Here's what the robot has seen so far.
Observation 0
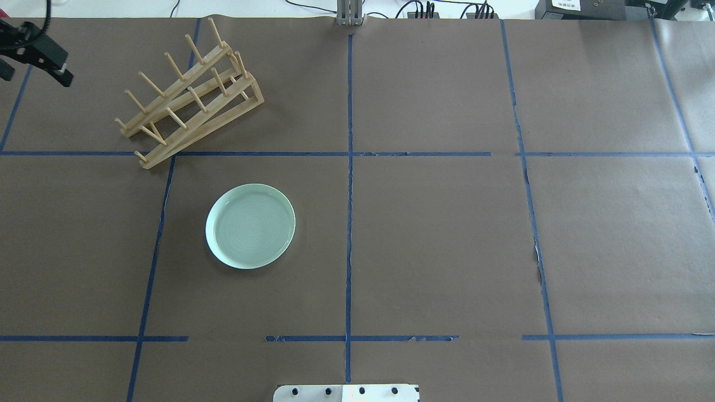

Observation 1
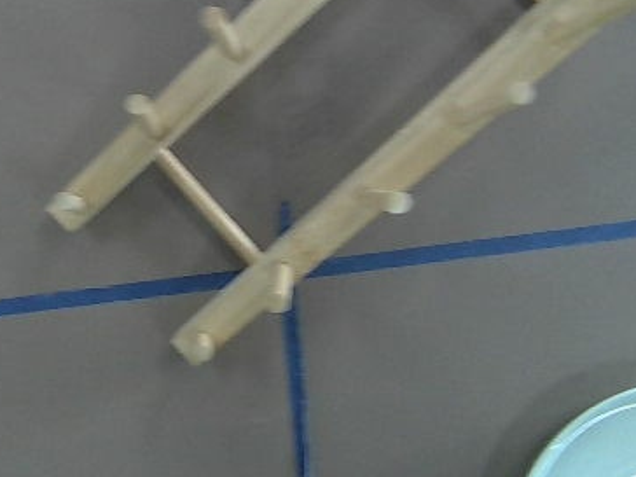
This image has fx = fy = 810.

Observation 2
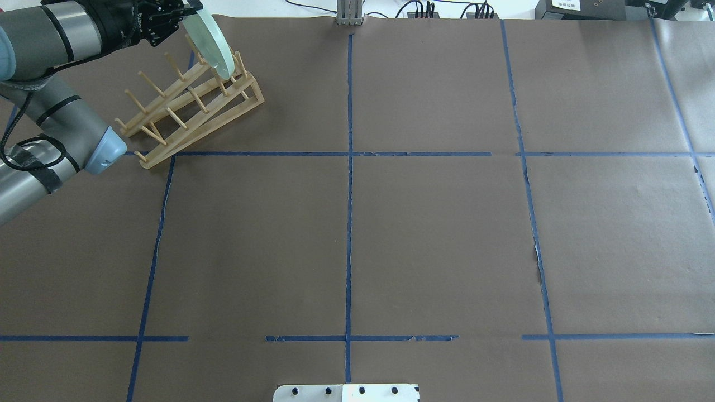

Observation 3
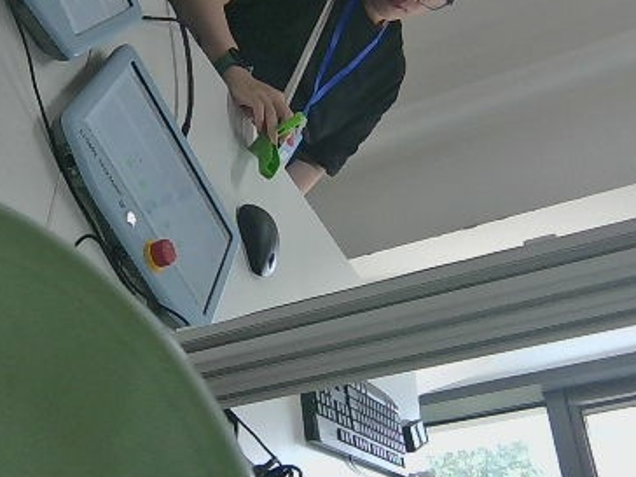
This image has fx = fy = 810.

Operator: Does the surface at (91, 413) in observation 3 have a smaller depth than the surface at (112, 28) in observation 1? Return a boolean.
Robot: true
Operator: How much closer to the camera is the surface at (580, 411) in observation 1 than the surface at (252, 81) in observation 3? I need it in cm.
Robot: 77.6 cm
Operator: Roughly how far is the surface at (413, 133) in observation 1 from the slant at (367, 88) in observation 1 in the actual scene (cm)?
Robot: 6.8 cm
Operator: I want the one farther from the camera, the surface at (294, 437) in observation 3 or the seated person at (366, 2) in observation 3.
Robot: the seated person at (366, 2) in observation 3
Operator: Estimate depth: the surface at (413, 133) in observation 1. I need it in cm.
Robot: 40.3 cm
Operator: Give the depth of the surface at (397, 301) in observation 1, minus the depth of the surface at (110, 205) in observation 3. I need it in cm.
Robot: -32.4 cm
